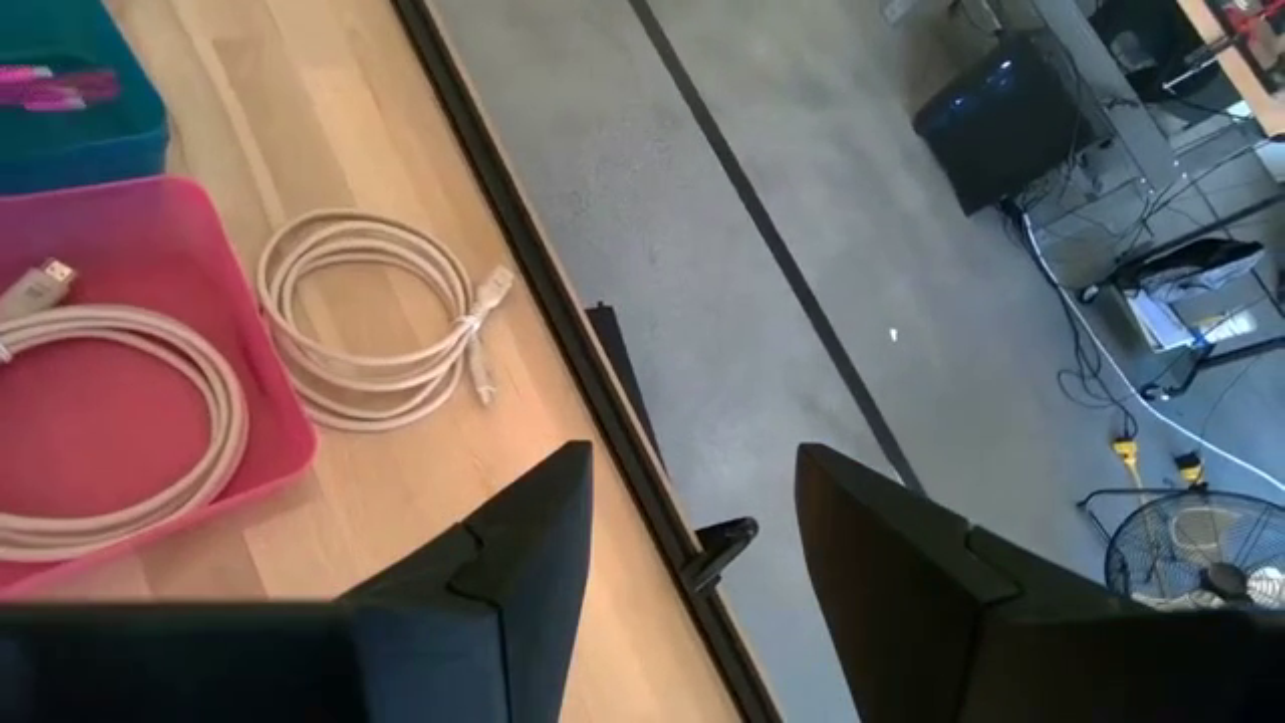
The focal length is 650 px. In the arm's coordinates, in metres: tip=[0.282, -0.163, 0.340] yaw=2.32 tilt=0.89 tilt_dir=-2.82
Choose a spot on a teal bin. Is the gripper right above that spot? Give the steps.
Teal bin: at (61, 149)
Going straight down, the gripper lands at: (396, 600)
Gap right in the picture ≈ -0.211 m
Gap up in the picture ≈ 0.210 m
Picture right, in the arm's axes = (cos(yaw), sin(yaw)) = (cos(2.32), sin(2.32)) = (-0.681, 0.732)
Picture up, in the arm's axes = (-sin(yaw), cos(yaw)) = (-0.732, -0.681)
Move = gap right × picture right + gap up × picture up = -0.211 × (-0.681, 0.732) + 0.210 × (-0.732, -0.681) = (-0.010, -0.297) m
Target = tip + move = (0.282, -0.163) + (-0.010, -0.297) = (0.272, -0.460) m
Length of the move = √((-0.010)² + (-0.297)²) = 0.297 m
Lined up (within 0.02 m)? 0.297 ≥ 0.02, so no
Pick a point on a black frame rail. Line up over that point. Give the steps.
Black frame rail: at (559, 310)
Going straight down, the gripper lands at: (396, 600)
Gap right in the picture ≈ 0.090 m
Gap up in the picture ≈ 0.220 m
Picture right, in the arm's axes = (cos(yaw), sin(yaw)) = (cos(2.32), sin(2.32)) = (-0.681, 0.732)
Picture up, in the arm's axes = (-sin(yaw), cos(yaw)) = (-0.732, -0.681)
Move = gap right × picture right + gap up × picture up = 0.090 × (-0.681, 0.732) + 0.220 × (-0.732, -0.681) = (-0.222, -0.084) m
Target = tip + move = (0.282, -0.163) + (-0.222, -0.084) = (0.060, -0.247) m
Length of the move = √((-0.222)² + (-0.084)²) = 0.237 m
Lined up before moving (within 0.02 m)? 0.237 ≥ 0.02, so no
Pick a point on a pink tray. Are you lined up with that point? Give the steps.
Pink tray: at (105, 428)
Going straight down, the gripper lands at: (396, 600)
Gap right in the picture ≈ -0.169 m
Gap up in the picture ≈ 0.083 m
Picture right, in the arm's axes = (cos(yaw), sin(yaw)) = (cos(2.32), sin(2.32)) = (-0.681, 0.732)
Picture up, in the arm's axes = (-sin(yaw), cos(yaw)) = (-0.732, -0.681)
Move = gap right × picture right + gap up × picture up = -0.169 × (-0.681, 0.732) + 0.083 × (-0.732, -0.681) = (0.054, -0.180) m
Target = tip + move = (0.282, -0.163) + (0.054, -0.180) = (0.336, -0.343) m
Length of the move = √(0.054² + (-0.180)²) = 0.188 m
Lined up (within 0.02 m)? 0.188 ≥ 0.02, so no
